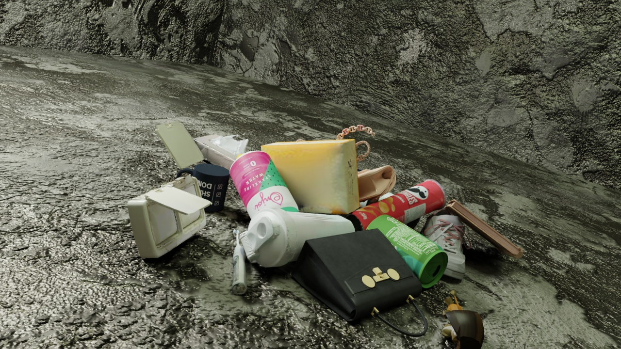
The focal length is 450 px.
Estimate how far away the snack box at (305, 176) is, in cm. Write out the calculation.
Opposite edges: (260, 149), (356, 149)
Actual size ≈ 19.7 cm
Size in pixels = 356 - 260 = 96 px
Distance from the camera = focal length × actual size / size in pixels = 450 × 19.7 / 96 = 92.3 cm
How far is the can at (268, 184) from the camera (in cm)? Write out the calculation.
Opposite edges: (257, 150), (287, 211)
Actual size ≈ 13.1 cm
Size in pixels = √((287 - 257)² + (211 - 150)²) = 68 px
Distance from the camera = focal length × actual size / size in pixels = 450 × 13.1 / 68 = 86.7 cm
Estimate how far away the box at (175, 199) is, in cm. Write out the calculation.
Opposite edges: (156, 127), (176, 247)
Actual size ≈ 18.8 cm
Size in pixels = √((176 - 156)² + (247 - 127)²) = 122 px
Distance from the camera = focal length × actual size / size in pixels = 450 × 18.8 / 122 = 69.3 cm
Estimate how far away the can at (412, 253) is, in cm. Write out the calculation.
Opposite edges: (379, 216), (439, 279)
Actual size ≈ 16.2 cm
Size in pixels = √((439 - 379)² + (279 - 216)²) = 87 px
Distance from the camera = focal length × actual size / size in pixels = 450 × 16.2 / 87 = 83.8 cm
